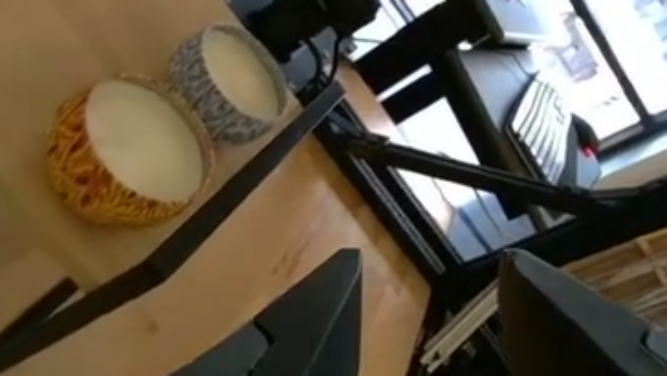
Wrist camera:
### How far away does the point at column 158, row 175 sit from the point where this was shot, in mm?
approximately 238 millimetres

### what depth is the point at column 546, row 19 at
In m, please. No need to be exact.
approximately 1.25 metres

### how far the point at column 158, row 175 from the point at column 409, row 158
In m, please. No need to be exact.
approximately 0.44 metres

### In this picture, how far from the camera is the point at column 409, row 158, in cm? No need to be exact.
approximately 65 centimetres

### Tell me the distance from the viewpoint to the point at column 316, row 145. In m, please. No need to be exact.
approximately 0.66 metres

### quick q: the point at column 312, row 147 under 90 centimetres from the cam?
yes

